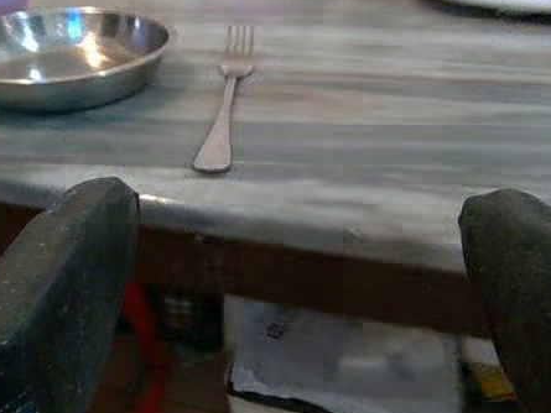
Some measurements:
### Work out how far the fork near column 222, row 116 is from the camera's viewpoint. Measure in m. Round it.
Approx. 0.30 m

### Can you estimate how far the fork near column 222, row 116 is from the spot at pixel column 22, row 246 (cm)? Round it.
Approx. 24 cm

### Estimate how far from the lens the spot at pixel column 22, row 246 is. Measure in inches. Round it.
Approx. 3 in

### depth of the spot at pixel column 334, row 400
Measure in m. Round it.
Approx. 0.68 m

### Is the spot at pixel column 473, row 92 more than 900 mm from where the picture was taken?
No

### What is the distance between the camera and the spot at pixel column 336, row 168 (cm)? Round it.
Approx. 27 cm

